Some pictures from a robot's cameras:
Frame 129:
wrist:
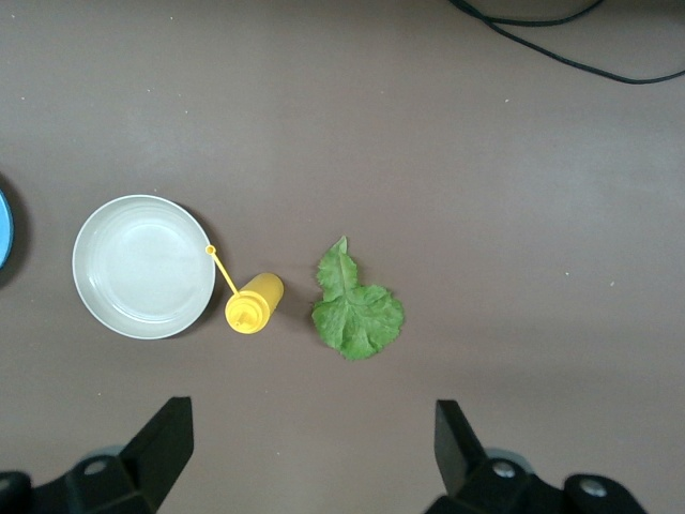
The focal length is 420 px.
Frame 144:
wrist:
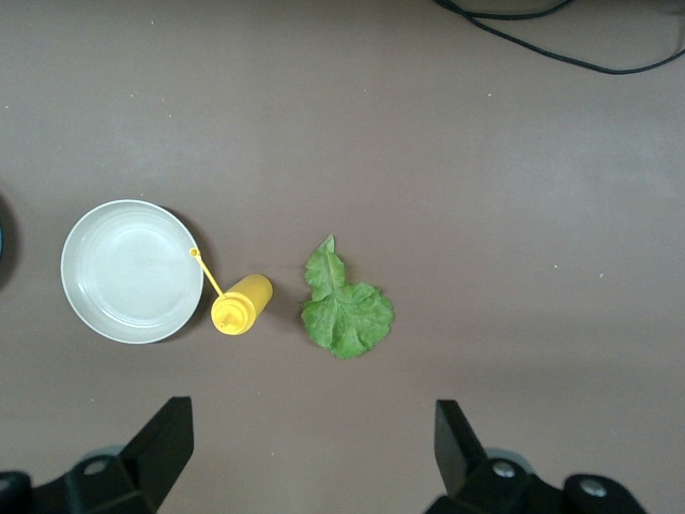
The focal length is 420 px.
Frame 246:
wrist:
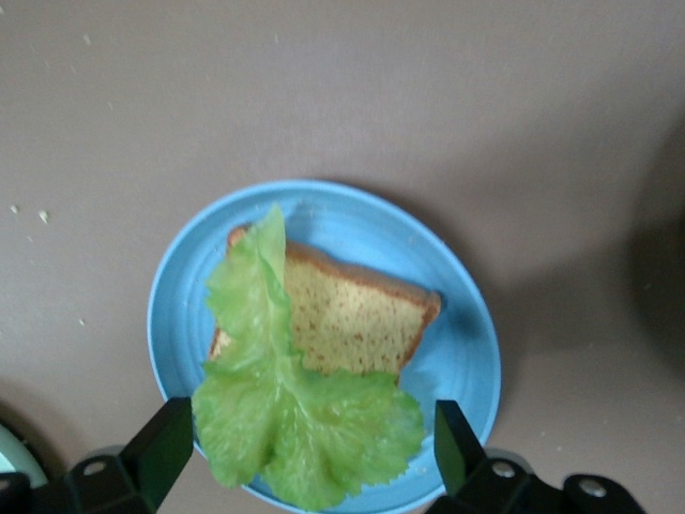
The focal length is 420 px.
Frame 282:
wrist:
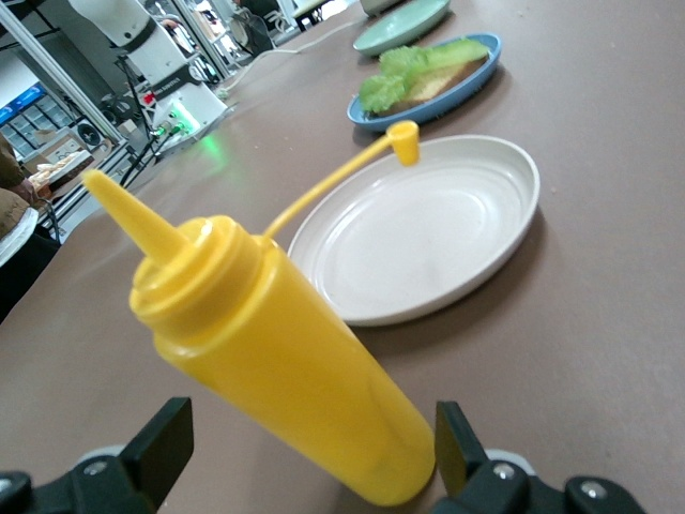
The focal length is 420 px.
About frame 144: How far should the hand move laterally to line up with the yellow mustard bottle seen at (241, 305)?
It's 9.5 cm left.
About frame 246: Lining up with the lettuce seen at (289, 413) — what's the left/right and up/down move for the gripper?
1.7 cm left and 2.3 cm down, roughly.
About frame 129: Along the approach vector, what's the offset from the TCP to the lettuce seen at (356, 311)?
Something like 39.5 cm.
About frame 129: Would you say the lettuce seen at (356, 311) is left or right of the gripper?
Confirmed: right.
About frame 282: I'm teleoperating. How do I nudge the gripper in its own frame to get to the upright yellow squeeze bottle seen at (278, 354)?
Roughly 0.8 cm left, 3.9 cm up and 4.6 cm back.
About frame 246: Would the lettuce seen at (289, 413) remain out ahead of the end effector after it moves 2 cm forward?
Yes.
